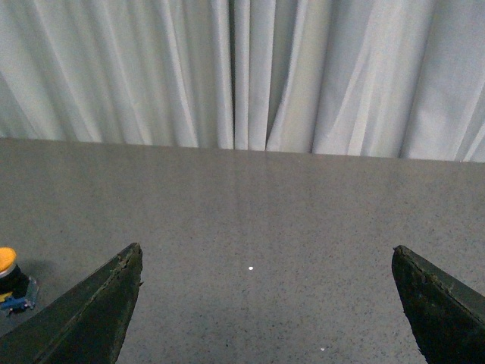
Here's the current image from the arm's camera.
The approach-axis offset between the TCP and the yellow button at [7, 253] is 175 mm.
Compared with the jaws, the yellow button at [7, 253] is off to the left.
